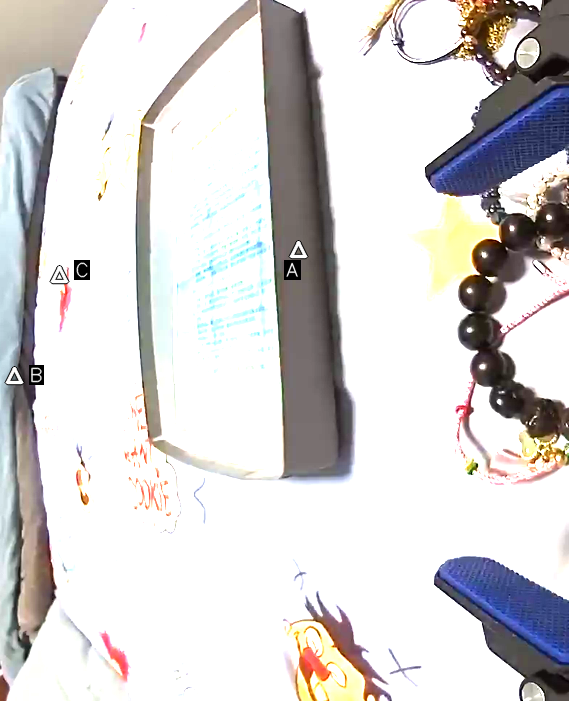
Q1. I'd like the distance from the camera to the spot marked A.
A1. 0.216m

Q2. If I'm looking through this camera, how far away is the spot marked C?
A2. 0.816m

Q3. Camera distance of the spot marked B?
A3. 1.037m

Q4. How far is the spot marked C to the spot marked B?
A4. 0.407m

